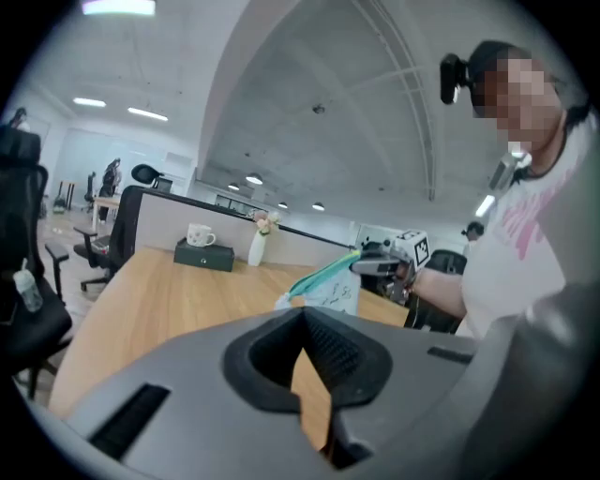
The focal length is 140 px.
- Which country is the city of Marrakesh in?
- Marrakesh is in Morocco.
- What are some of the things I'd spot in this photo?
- There's a wooden desk with a white mug on a dark green box, a white vase of flowers, a bag with a teal edge, black office chairs, and a person wearing a cap.
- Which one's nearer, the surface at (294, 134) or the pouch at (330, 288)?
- The pouch at (330, 288).
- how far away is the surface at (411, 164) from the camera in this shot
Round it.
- ~2.8 m.
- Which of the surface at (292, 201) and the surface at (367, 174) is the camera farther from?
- The surface at (292, 201).
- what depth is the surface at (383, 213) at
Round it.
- ~4.8 m.
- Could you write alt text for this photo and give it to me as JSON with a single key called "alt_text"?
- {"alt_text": "Fisheye view past a gripper of a person in a cap and white top beside a wooden office desk."}
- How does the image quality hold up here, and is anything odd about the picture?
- The room is evenly lit from above, but the picture is a bit soft, with fisheye distortion, dark corners and a pixelated face.
